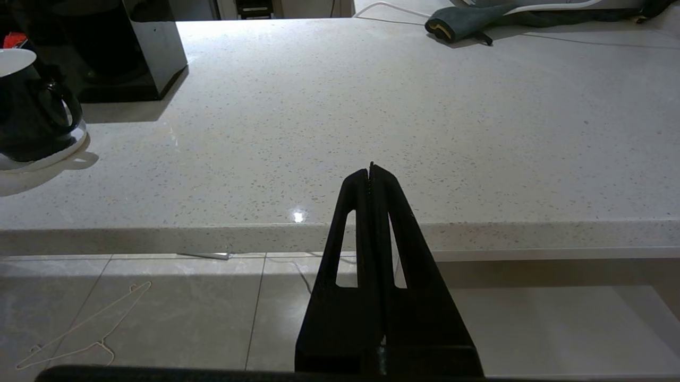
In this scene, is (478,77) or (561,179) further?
(478,77)

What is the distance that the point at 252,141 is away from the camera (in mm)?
388

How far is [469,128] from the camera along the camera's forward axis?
1.323 feet

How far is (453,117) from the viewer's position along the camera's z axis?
0.419 metres

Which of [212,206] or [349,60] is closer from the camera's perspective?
[212,206]

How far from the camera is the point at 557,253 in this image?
1.015 feet

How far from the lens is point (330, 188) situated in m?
0.328

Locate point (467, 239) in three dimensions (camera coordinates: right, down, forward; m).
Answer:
(0.115, 0.045, 0.307)

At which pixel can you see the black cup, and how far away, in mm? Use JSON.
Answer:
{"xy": [28, 116], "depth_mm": 343}

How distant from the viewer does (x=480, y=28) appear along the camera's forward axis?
1.959 ft

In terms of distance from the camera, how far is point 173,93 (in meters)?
0.477

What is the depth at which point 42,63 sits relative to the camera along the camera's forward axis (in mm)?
352

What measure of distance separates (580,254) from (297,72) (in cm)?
42.6

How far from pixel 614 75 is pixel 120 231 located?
2.183ft

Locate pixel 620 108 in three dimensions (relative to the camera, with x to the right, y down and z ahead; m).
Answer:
(0.361, -0.104, 0.432)

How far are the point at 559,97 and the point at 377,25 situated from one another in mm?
362

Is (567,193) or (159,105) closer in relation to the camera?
(567,193)

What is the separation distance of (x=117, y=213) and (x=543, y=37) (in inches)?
27.92
